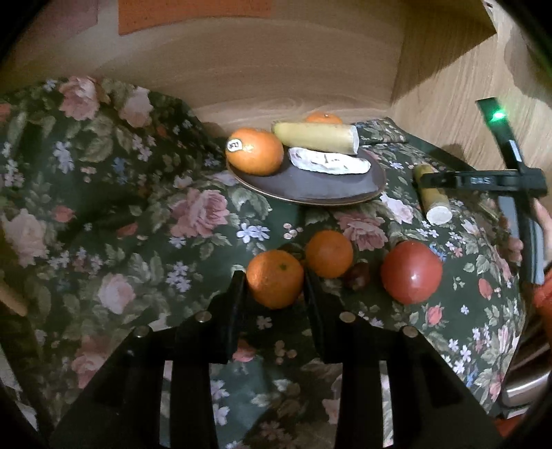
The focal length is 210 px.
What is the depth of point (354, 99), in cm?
35.7
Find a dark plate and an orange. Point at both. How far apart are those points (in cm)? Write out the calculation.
Dark plate: pixel (309, 184), depth ≈ 23.1 cm
Orange: pixel (274, 279), depth ≈ 10.8 cm
Difference in the image plane ≈ 8.2 cm
Depth difference = 23.1 − 10.8 = 12.3 cm
Straight-line distance = √(difference in the image plane² + depth difference²) = √(8.2² + 12.3²) = 14.8 cm
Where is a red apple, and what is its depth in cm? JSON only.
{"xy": [412, 271], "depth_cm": 11.8}
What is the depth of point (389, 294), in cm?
14.7
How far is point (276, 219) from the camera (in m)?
0.201
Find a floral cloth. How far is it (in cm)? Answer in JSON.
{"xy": [120, 207], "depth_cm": 17.3}
